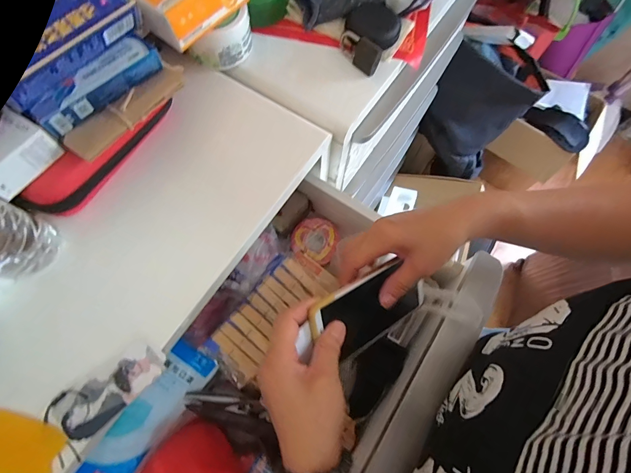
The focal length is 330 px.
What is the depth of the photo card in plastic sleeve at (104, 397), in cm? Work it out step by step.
Opposite edges: (61, 428), (151, 346)
Physical size ≈ 11.9 cm
Size in the image = √((151 - 61)² + (428 - 346)²) = 122 px
Depth = focal length × physical size / size in the image = 330 × 11.9 / 122 = 32.2 cm
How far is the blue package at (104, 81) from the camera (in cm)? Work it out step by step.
Opposite edges: (39, 124), (154, 46)
Physical size ≈ 14.8 cm
Size in the image = √((154 - 39)² + (124 - 46)²) = 139 px
Depth = focal length × physical size / size in the image = 330 × 14.8 / 139 = 35.1 cm
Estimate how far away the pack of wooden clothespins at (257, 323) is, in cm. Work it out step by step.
Opposite edges: (324, 269), (227, 375)
Physical size ≈ 18.3 cm
Size in the image = √((324 - 227)² + (375 - 269)²) = 144 px
Depth = focal length × physical size / size in the image = 330 × 18.3 / 144 = 41.9 cm
